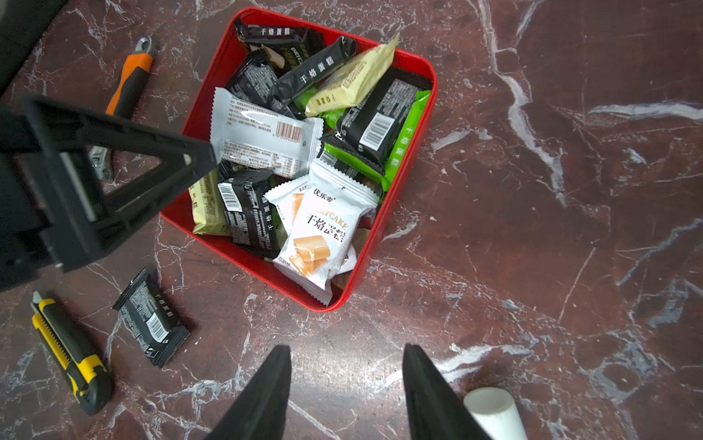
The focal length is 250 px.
[request] what is distance of the spot at pixel (x=151, y=404) to the camera
(Unit: millimeters) Roughly is fine.
[reply] 261 mm
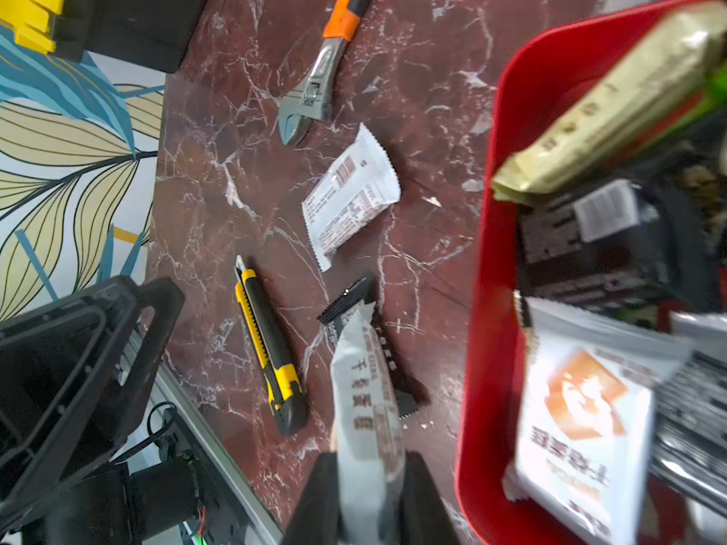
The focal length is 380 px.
[request] what is distance of the spot at pixel (x=79, y=331) to the camera
(Unit: millimeters) Roughly is fine.
[reply] 162 mm
